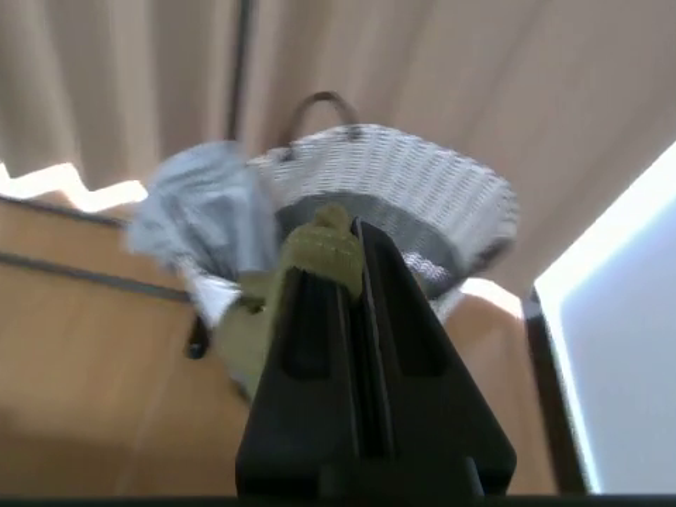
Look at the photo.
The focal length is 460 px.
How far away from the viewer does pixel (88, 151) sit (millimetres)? 1019 millimetres
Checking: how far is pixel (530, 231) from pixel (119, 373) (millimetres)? 937 millimetres
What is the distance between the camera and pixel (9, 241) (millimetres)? 914 millimetres
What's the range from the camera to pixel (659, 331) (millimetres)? 784 millimetres
